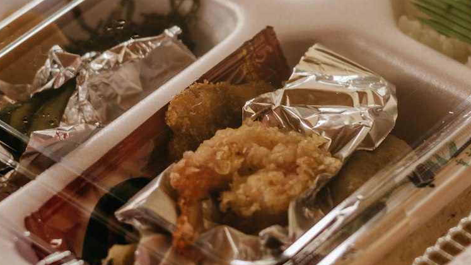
How far does the camera sit from the breaded fried food at (248, 176)?
18.5in

what depth is the point at (245, 173) at
18.5in

What's the z-distance of the crumpled foil wrapper at (289, 109) from the camera?
19.3in

Estimate depth: the green garnish leaf at (458, 2).
21.1in

Estimate how far from the lens the point at (413, 183) is.
18.5in

Checking: how far is the point at (343, 46) from my camera right now?
20.7in

what depth is the point at (419, 27) at
21.0in

What is the Euclidean distance between the green garnish leaf at (458, 2) and the breaded fried food at (248, 176)?
4.4in

